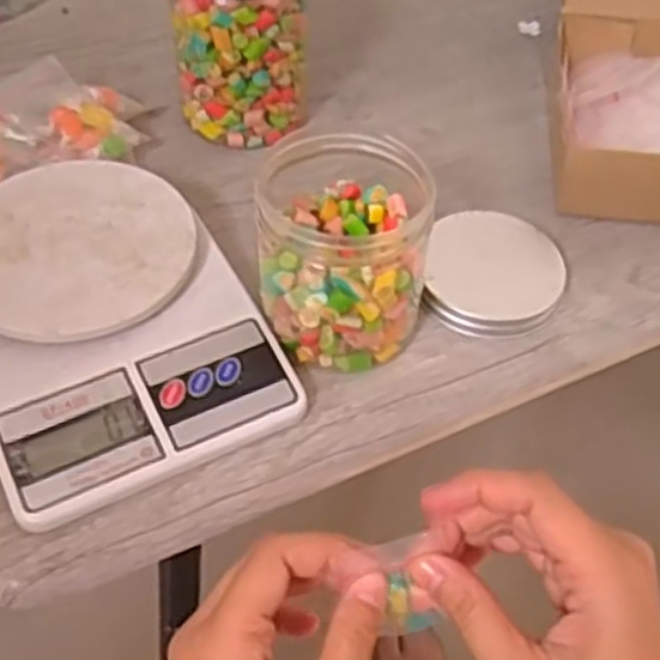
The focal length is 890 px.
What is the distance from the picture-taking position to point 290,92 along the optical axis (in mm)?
588

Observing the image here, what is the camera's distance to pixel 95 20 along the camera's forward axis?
697mm

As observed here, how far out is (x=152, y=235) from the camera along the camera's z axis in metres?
0.50

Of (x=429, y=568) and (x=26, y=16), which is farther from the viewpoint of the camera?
(x=26, y=16)

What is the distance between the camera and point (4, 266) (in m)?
0.47

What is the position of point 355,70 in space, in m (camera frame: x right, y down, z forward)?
(0.019, -0.196, 0.667)

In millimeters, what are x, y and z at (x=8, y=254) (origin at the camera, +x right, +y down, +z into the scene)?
(-173, -41, 480)

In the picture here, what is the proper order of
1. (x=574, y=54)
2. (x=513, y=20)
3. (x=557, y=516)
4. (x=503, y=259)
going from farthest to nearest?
(x=513, y=20), (x=574, y=54), (x=503, y=259), (x=557, y=516)

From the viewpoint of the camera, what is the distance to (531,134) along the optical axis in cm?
61.9

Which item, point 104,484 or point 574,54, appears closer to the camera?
point 104,484

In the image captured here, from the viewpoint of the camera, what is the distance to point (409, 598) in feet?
1.02

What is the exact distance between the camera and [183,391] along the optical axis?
45.1cm

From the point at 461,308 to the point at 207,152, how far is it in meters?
0.21

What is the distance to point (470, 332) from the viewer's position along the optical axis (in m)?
0.51

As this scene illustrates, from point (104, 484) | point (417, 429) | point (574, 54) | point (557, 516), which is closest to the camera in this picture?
point (557, 516)

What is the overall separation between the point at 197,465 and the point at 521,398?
179 mm

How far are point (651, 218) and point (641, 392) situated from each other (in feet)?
3.62

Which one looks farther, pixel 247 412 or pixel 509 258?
pixel 509 258

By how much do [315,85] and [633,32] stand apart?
23.1 cm

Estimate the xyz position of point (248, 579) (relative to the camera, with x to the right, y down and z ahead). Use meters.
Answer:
(-0.026, 0.079, 0.286)

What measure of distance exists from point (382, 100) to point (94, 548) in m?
0.38

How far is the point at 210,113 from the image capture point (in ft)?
1.94

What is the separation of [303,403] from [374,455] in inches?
1.77
